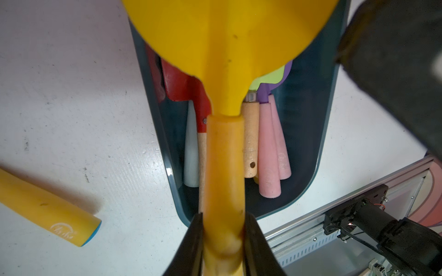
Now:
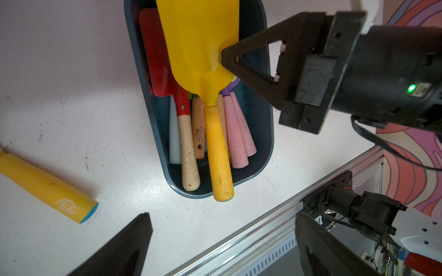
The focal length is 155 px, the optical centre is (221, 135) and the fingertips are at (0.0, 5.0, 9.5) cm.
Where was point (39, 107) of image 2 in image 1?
[20, 109]
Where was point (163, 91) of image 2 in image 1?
[180, 95]
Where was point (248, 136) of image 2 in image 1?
[284, 155]
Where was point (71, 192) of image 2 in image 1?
[68, 212]
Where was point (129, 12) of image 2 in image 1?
out of view
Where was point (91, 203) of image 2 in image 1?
[92, 224]
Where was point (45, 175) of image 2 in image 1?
[37, 192]
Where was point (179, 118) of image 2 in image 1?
[200, 135]
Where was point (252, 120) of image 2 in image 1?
[291, 133]
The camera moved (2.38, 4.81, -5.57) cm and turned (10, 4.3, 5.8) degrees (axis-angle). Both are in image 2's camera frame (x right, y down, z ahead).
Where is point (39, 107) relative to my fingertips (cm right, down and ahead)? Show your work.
Same point in image 1: (20, 109)
Lens distortion: small
With the camera's turn undone = (20, 109) rotated by (-10, -4.3, -5.8) degrees = (-14, 158)
Disparity in x = -14 − 39 = -53 px
Pixels from centre = -14 − 221 = -235 px
Depth = (focal length × move right − pixels from centre × move ahead) ÷ disparity = (155 × 2.38 − (-235) × (-5.57)) ÷ (-53) = (368.9 − 1308.95) ÷ (-53) = -940.05 ÷ (-53) = 17.7 cm
Right of the camera ≈ -20.9 cm
Down from the camera ≈ -3.0 cm
From the fingertips = (right, down, depth) − fingertips = (-20.9, -3.0, 17.7) − (0.0, 5.0, 9.5) = (-20.9, -8.0, 8.2) cm
Would closing now pinch that exact spot? no
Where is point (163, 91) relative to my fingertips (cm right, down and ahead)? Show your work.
Same point in image 1: (180, 95)
Lens distortion: small
With the camera's turn undone = (180, 95) rotated by (-10, -4.3, -5.8) degrees = (166, 127)
Disparity in y = 127 − 91 = 36 px
Pixels from centre = 127 − 135 = -8 px
Depth = (focal length × move down − pixels from centre × move ahead) ÷ disparity = (155 × 4.81 − (-8) × (-5.57)) ÷ 36 = (745.55 − 44.56) ÷ 36 = 700.99 ÷ 36 = 19.5 cm
Right of the camera ≈ -7.3 cm
Down from the camera ≈ -5.2 cm
From the fingertips = (right, down, depth) − fingertips = (-7.3, -5.2, 19.5) − (0.0, 5.0, 9.5) = (-7.3, -10.2, 10.0) cm
Would closing now pinch that exact spot? no
